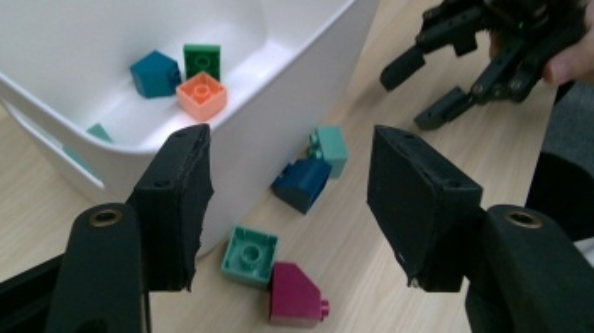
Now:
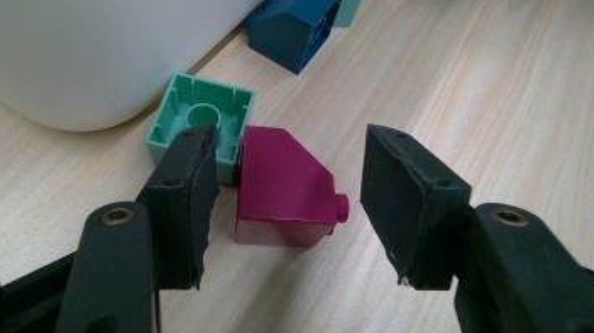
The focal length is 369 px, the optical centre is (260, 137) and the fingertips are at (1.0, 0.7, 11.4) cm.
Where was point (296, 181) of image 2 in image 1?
[300, 293]
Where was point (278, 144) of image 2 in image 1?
[292, 273]
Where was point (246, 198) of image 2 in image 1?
[275, 303]
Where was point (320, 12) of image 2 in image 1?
[318, 180]
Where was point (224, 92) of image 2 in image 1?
[262, 236]
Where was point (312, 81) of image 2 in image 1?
[314, 219]
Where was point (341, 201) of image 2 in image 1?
[324, 305]
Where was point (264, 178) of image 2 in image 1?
[284, 292]
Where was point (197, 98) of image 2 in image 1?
[246, 238]
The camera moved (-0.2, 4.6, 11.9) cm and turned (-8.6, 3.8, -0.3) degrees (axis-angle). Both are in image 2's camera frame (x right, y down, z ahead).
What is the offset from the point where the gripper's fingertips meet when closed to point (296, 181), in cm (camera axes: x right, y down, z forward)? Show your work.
Match in image 1: (300, 293)
Lens distortion: small
Corrected for the turn = (300, 293) rotated by (8.6, -3.8, 0.3) degrees = (273, 231)
Parallax in y = 231 - 181 = 50 px
Pixels from centre = 231 - 137 = 94 px
Depth = (focal length * move down - pixels from centre * move ahead) / parallax = (369 * 4.6 - 94 * 11.9) / 50 = (1697.4 - 1118.6) / 50 = 578.8 / 50 = 11.6 cm
Right of the camera = (x - centre x) * depth / focal length = (296 - 260) * 11.6 / 369 = 1.1 cm
Down from the camera = (y - centre y) * depth / focal length = (181 - 137) * 11.6 / 369 = 1.4 cm
From the fingertips = (right, down, depth) - fingertips = (1.1, 1.4, 11.6) - (1.0, 0.7, 11.4) = (0.1, 0.7, 0.2) cm
Would the fingertips close on that exact spot? yes
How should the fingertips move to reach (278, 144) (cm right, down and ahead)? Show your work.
Match in image 1: (292, 273)
Lens distortion: small
Corrected for the turn = (292, 273) rotated by (8.6, -3.8, 0.3) degrees = (266, 213)
Parallax in y = 213 - 144 = 69 px
Pixels from centre = 213 - 137 = 76 px
Depth = (focal length * move down - pixels from centre * move ahead) / parallax = (369 * 4.6 - 76 * 11.9) / 69 = (1697.4 - 904.4) / 69 = 793 / 69 = 11.5 cm
Right of the camera = (x - centre x) * depth / focal length = (278 - 260) * 11.5 / 369 = 0.6 cm
Down from the camera = (y - centre y) * depth / focal length = (144 - 137) * 11.5 / 369 = 0.2 cm
From the fingertips = (right, down, depth) - fingertips = (0.6, 0.2, 11.5) - (1.0, 0.7, 11.4) = (-0.4, -0.5, 0.1) cm
Would the fingertips close on that exact spot? yes
